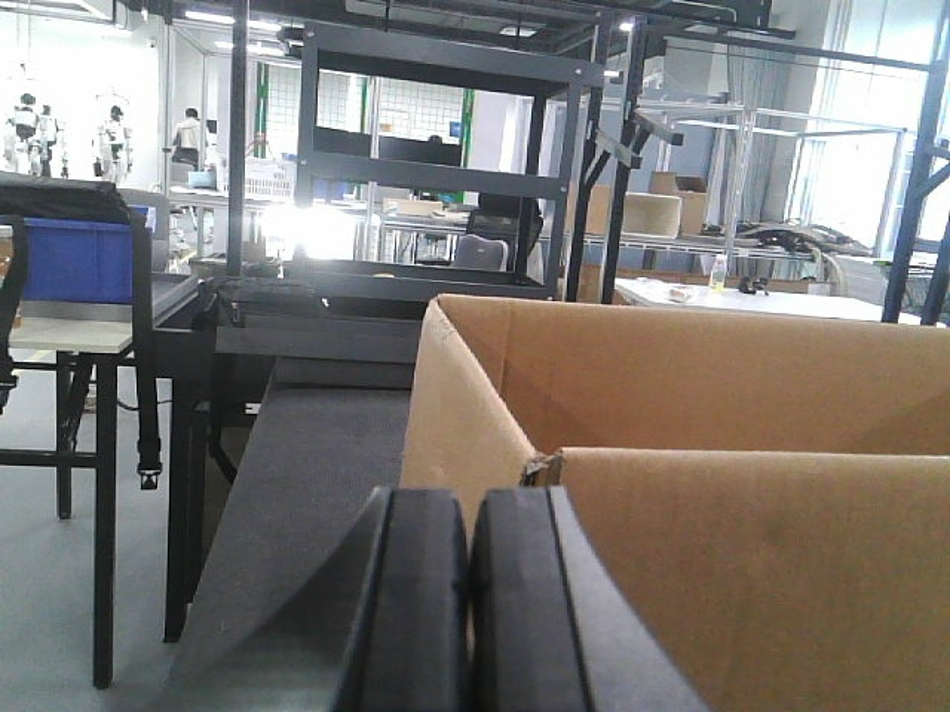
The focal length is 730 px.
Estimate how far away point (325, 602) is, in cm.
7.7
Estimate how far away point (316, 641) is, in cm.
7.1
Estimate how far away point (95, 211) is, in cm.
150.7
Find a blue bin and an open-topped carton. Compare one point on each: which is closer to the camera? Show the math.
Blue bin: pixel (74, 252), depth: about 151.1 cm
Open-topped carton: pixel (742, 562), depth: about 23.9 cm
Comparison: 23.9 < 151.1
Closer to the camera: open-topped carton
